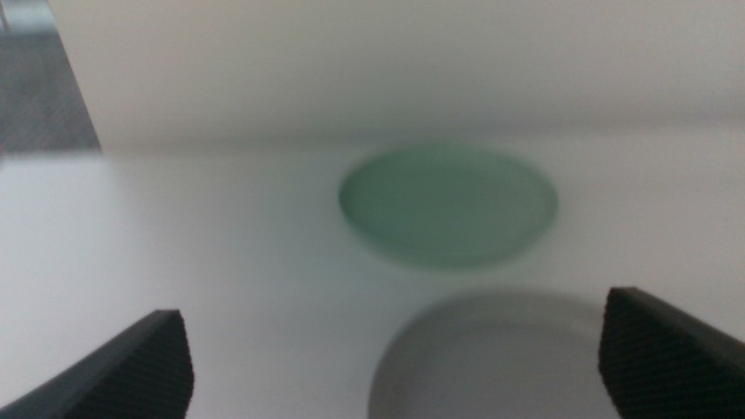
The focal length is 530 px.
(1) If the left and right halves of the photo were swapped, would the part of the grey bowl near (x=489, y=361) end up in the right half?
Solution: no
(2) To push the grey bowl near (x=489, y=361) off the nearer of the photo's left and right edges, which side of it do I poke, left or right?
Solution: left
